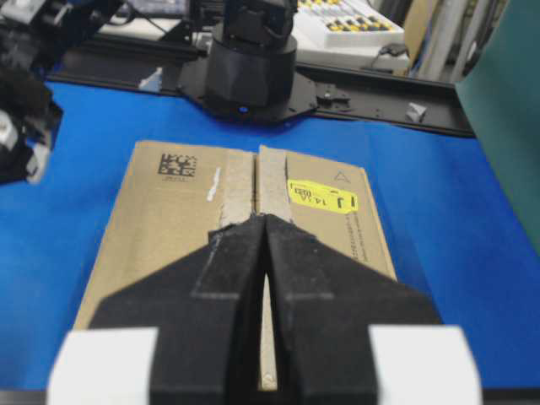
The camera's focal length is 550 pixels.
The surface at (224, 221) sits 41.7 centimeters from the camera.
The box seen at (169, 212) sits 41.7 centimeters from the camera.
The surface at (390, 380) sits 7.9 centimeters from the camera.
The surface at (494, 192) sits 71.8 centimeters from the camera.
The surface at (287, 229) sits 14.3 centimeters from the camera.
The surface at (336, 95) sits 87.4 centimeters from the camera.
